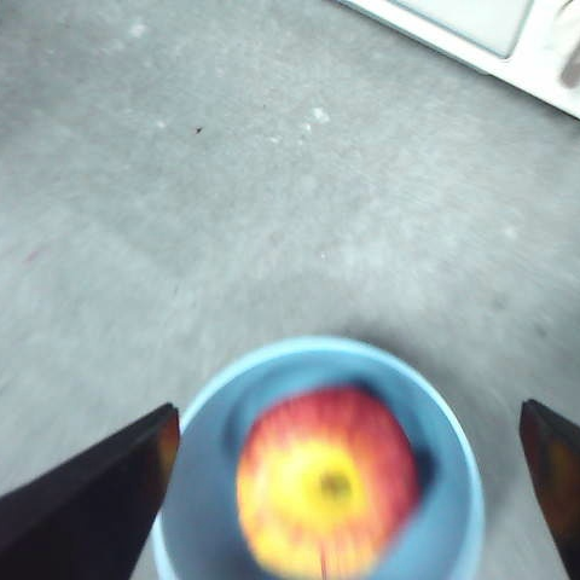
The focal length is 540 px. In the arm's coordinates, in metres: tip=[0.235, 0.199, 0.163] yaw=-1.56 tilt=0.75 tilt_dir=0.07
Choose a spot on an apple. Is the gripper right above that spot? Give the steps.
Apple: at (325, 488)
Spot straight below the gripper: (362, 450)
Offset right in the image: about -0.014 m
Offset up in the image: about -0.013 m
Image right, in the arm's axes = (cos(yaw), sin(yaw)) = (cos(-1.56), sin(-1.56)) = (0.011, -1.000)
Image up, in the arm's axes = (-sin(yaw), cos(yaw)) = (1.000, 0.011)
Move = offset right * image right + offset up * image up = -0.014 * (0.011, -1.000) + (-0.013) * (1.000, 0.011) = (-0.013, 0.014) m
Target = tip + move = (0.235, 0.199) + (-0.013, 0.014) = (0.222, 0.213) m
Distance to move = sqrt((-0.013)^2 + 0.014^2) = 0.019 m
Lined up (within 0.02 m)? 0.019 < 0.02, so yes
